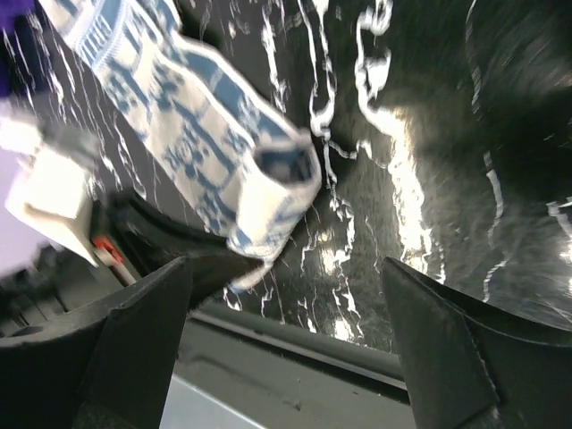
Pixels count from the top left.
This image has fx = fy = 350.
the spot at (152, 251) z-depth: 22.9 cm
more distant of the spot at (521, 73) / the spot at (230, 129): The spot at (230, 129)
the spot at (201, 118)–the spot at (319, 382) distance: 26.8 cm
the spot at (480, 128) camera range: 18.1 cm
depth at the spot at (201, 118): 31.0 cm
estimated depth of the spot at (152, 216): 25.2 cm
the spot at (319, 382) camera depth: 33.2 cm
